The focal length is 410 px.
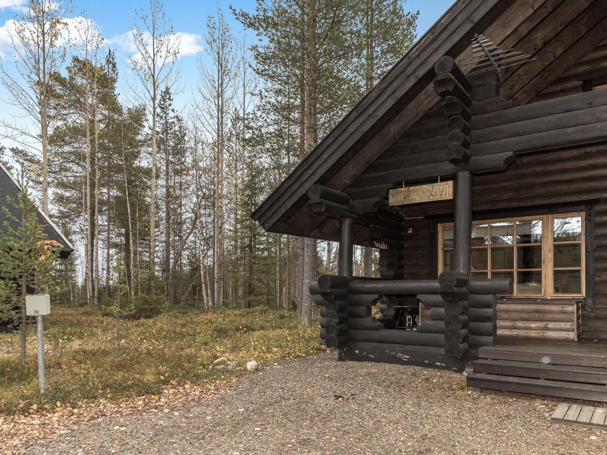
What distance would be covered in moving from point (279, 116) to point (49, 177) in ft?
58.7

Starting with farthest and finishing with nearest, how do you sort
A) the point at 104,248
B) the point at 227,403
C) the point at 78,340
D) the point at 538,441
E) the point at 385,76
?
the point at 104,248 > the point at 78,340 > the point at 385,76 > the point at 227,403 > the point at 538,441

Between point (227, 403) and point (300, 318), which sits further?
point (300, 318)

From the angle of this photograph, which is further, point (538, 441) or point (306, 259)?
point (306, 259)

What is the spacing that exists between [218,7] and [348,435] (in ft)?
75.8

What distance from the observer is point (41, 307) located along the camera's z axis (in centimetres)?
621

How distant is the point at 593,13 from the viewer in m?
6.79

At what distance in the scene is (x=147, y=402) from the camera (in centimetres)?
593

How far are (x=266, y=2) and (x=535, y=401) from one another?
14.5m

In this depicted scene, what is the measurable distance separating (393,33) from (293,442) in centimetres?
1676

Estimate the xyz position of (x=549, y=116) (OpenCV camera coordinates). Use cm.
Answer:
(369, -167, 616)

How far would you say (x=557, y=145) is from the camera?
611 cm

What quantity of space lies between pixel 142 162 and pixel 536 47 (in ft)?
88.9

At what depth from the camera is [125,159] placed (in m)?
26.7

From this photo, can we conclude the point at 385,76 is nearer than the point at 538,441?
No

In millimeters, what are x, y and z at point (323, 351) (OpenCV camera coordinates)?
(456, 2878, 9484)

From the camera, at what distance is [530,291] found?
8.22m

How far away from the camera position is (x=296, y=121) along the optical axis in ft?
51.0

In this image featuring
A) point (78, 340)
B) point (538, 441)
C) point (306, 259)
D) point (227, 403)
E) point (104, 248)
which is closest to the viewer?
point (538, 441)

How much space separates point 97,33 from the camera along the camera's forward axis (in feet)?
75.5

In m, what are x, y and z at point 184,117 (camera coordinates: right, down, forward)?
(-7.71, -7.10, 26.48)

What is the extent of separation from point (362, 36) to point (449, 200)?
9697 mm

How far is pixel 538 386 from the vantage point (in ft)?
17.6
